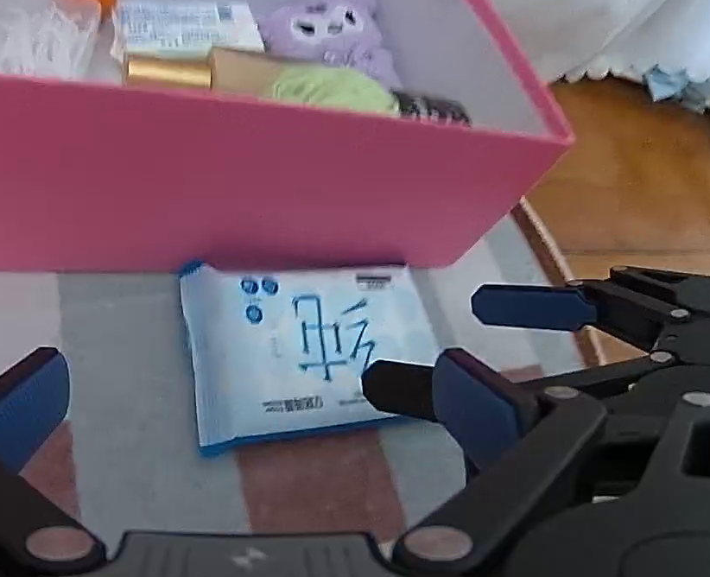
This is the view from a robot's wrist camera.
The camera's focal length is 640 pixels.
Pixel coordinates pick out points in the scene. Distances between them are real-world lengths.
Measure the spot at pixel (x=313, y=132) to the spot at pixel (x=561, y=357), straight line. 0.224 m.
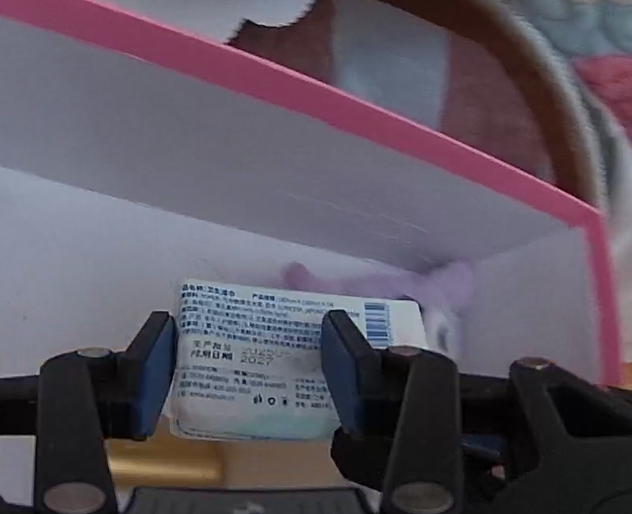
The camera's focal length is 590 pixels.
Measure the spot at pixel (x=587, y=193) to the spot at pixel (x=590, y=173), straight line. 0.010 m.
